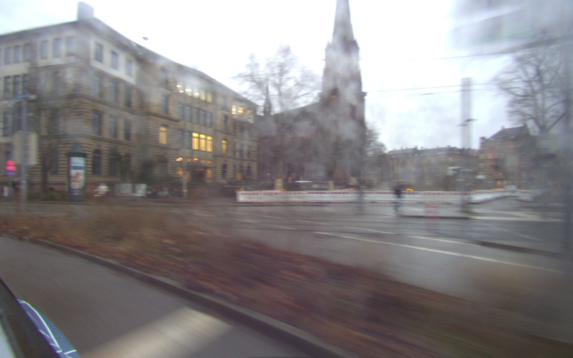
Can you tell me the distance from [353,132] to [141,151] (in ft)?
111

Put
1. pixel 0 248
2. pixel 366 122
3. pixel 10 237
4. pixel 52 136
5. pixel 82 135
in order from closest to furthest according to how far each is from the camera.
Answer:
pixel 0 248 → pixel 10 237 → pixel 52 136 → pixel 82 135 → pixel 366 122

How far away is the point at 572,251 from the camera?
6536 millimetres

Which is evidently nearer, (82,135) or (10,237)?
(10,237)

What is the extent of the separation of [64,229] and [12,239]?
1.68m

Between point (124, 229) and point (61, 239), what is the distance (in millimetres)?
1903

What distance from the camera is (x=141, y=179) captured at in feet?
128

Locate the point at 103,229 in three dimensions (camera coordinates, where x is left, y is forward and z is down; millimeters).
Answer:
(4935, 8230, 1379)

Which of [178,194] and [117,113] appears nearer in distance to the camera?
[178,194]

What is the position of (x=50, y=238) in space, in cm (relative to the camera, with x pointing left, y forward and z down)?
(578, 745, 148)

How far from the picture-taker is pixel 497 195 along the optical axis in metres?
39.4

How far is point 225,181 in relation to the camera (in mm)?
57601

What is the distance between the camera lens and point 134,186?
3551 cm

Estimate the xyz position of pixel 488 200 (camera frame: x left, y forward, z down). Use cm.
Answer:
(-2115, 3055, 226)

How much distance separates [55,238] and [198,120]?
46817mm

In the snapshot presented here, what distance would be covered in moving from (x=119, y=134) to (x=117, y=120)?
5.64 feet

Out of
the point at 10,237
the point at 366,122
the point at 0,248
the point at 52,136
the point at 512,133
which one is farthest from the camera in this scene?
the point at 366,122

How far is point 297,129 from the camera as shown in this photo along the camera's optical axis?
39446mm

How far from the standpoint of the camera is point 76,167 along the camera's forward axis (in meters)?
27.0

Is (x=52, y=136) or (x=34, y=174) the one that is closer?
(x=52, y=136)

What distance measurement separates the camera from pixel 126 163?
3686cm

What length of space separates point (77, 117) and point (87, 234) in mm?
33010

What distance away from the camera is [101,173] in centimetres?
3665
